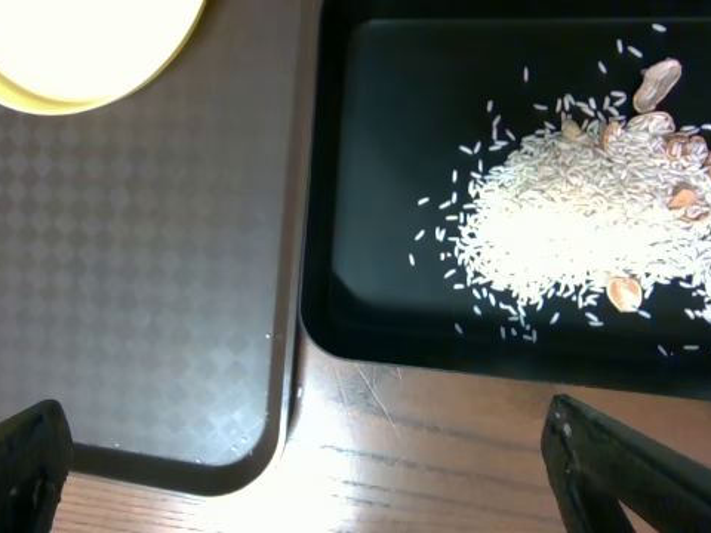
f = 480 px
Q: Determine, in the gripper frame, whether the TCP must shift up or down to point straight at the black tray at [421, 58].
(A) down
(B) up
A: B
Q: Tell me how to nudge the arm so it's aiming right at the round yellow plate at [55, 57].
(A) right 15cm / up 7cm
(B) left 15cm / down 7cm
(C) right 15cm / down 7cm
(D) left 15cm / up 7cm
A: D
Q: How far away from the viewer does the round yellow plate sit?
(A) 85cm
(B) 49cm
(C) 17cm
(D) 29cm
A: D
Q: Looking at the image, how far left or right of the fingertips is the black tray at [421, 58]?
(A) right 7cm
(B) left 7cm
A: A
